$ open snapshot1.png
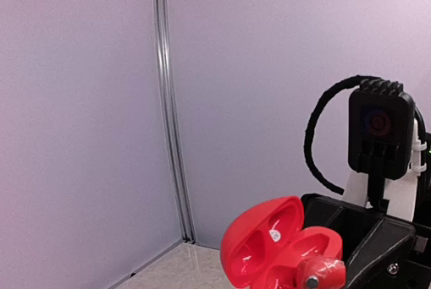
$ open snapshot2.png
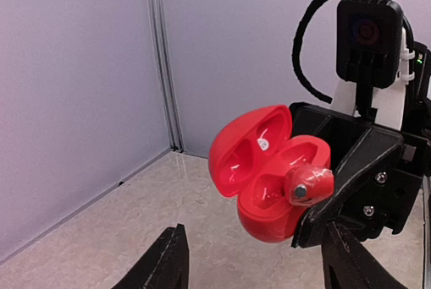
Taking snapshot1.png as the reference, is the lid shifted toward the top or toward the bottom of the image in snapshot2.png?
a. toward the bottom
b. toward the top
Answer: b
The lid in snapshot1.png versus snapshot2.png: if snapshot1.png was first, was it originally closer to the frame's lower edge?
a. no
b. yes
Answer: b
